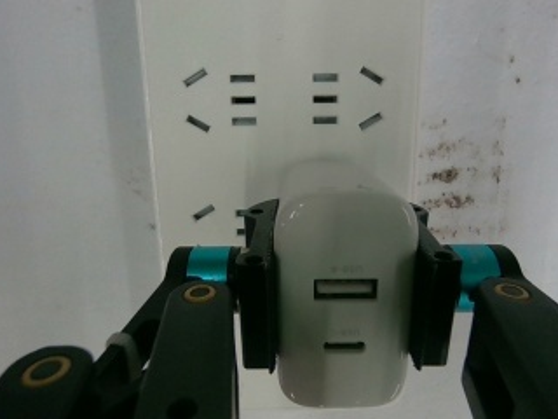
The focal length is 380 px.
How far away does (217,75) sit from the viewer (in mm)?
116

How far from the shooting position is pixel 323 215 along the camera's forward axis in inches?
3.00

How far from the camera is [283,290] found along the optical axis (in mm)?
81

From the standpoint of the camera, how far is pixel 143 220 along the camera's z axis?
0.15 metres

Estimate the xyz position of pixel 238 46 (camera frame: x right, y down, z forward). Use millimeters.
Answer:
(-12, -49, 114)

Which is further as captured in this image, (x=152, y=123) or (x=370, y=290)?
(x=152, y=123)

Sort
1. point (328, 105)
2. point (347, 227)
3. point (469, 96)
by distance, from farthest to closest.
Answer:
point (469, 96) > point (328, 105) > point (347, 227)

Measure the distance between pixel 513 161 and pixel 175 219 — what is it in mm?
132

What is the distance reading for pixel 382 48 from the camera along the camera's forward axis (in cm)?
11.3

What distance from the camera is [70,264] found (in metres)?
0.16

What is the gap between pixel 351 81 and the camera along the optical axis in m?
0.12

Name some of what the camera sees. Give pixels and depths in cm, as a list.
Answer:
- white USB charger (346,302): 8.0 cm

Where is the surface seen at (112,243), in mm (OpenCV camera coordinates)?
(-68, 14, 158)

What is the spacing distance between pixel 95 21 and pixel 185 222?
82mm

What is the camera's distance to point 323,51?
11.4 centimetres

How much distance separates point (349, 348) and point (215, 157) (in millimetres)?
70

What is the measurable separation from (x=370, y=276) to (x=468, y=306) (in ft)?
0.07

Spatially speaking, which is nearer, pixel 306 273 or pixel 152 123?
pixel 306 273
